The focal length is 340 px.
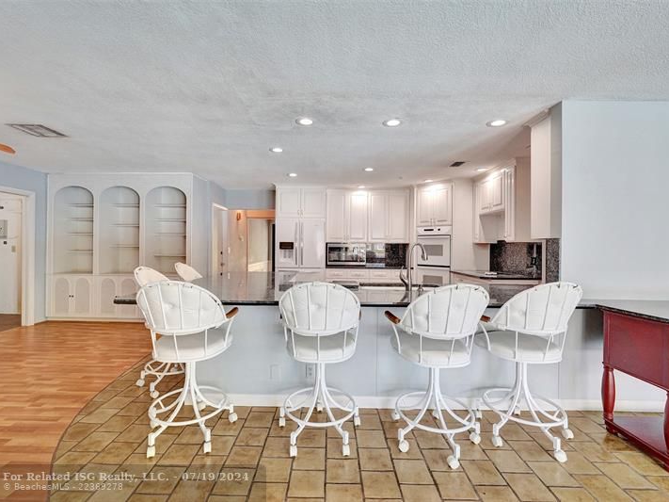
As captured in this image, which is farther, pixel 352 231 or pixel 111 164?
pixel 352 231

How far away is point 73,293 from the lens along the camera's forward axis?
5.13 m

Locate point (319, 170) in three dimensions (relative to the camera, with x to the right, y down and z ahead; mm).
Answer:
(-216, -1135, 4758)

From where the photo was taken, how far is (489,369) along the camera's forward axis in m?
2.65

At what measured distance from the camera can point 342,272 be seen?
611 cm

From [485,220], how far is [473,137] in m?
2.04

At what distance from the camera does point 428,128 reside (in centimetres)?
306

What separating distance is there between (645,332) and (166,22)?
3.08m

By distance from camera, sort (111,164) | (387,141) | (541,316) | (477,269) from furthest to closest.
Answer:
(477,269)
(111,164)
(387,141)
(541,316)

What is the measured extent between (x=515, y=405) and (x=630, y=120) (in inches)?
87.7

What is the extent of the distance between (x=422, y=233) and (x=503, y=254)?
1.33 meters

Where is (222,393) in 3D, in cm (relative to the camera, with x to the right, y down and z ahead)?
(-83, 105, 248)

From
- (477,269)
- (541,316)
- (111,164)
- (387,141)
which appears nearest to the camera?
(541,316)

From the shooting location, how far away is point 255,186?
20.4 feet

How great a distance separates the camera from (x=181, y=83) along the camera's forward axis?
87.1 inches

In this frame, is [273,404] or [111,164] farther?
[111,164]

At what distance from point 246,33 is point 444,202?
439 cm

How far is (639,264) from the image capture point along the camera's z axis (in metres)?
2.55

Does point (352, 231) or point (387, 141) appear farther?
point (352, 231)

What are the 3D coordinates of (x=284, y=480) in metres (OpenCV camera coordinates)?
(-0.26, 1.21, 1.78)

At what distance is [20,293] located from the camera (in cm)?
558

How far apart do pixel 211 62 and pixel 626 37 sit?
7.19ft

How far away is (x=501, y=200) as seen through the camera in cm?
443
